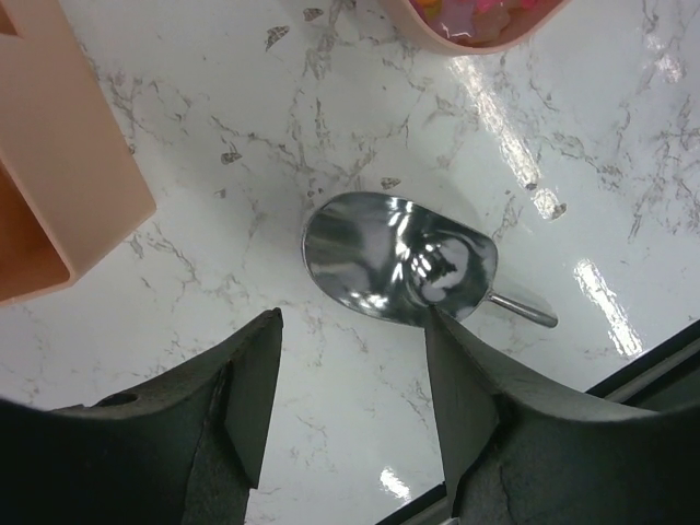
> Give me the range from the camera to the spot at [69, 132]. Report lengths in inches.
~6.5 inches
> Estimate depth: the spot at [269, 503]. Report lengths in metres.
~0.319 metres
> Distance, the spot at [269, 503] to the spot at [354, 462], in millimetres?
~73 millimetres
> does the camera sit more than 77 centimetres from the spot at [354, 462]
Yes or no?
No
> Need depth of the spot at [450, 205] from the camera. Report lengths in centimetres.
~24.5 centimetres
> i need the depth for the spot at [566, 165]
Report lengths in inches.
~9.6 inches
